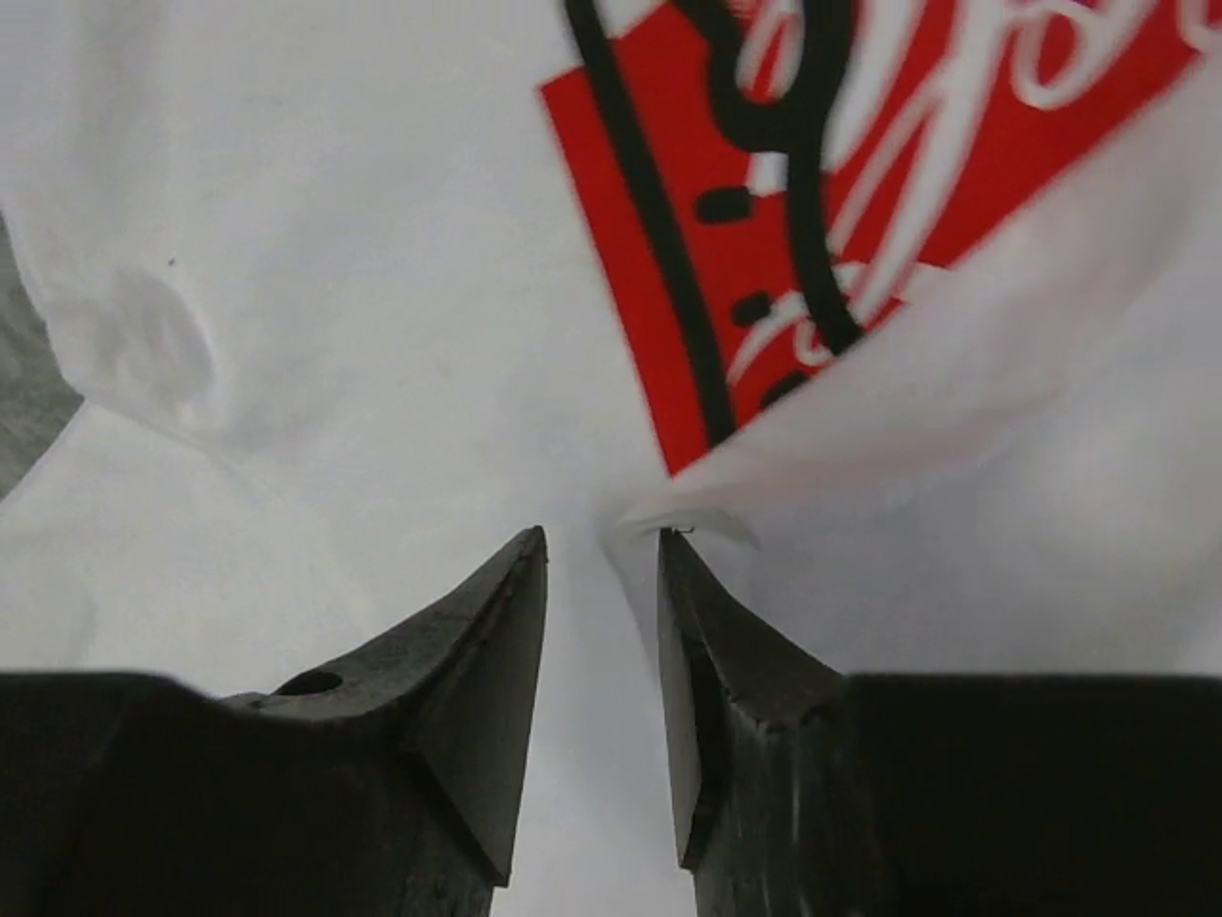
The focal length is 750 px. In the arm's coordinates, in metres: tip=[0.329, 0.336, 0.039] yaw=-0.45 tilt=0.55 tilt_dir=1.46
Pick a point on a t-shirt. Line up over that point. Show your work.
T-shirt: at (837, 291)
Where the gripper would land: (620, 508)
Error right in the picture ≈ 0.042 m
Error up in the picture ≈ 0.049 m
Picture right, in the arm's axes = (cos(yaw), sin(yaw)) = (cos(-0.45), sin(-0.45)) = (0.900, -0.435)
Picture up, in the arm's axes = (-sin(yaw), cos(yaw)) = (0.435, 0.900)
Move = error right * picture right + error up * picture up = 0.042 * (0.900, -0.435) + 0.049 * (0.435, 0.900) = (0.059, 0.026) m
Goal = tip + move = (0.329, 0.336) + (0.059, 0.026) = (0.388, 0.362) m
Length of the move = sqrt(0.059^2 + 0.026^2) = 0.064 m
Already lined up (within 0.02 m)? 0.064 >= 0.02, so no
